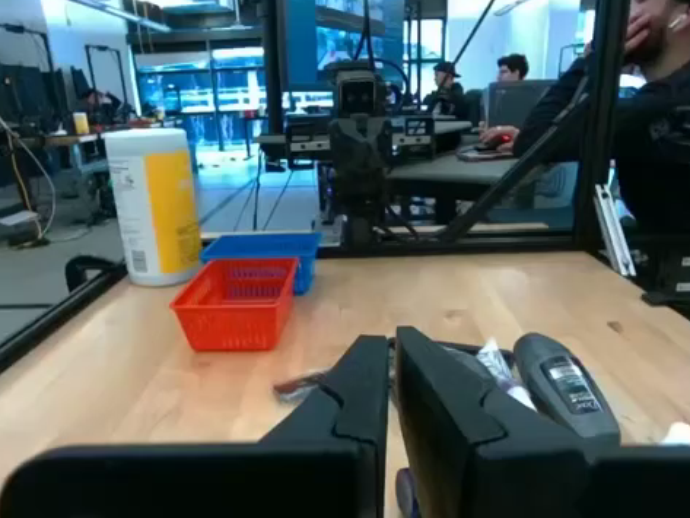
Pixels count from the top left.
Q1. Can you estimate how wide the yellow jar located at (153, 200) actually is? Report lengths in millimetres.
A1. 103

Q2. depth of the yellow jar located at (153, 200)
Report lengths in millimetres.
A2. 635

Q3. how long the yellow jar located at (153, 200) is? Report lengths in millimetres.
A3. 216

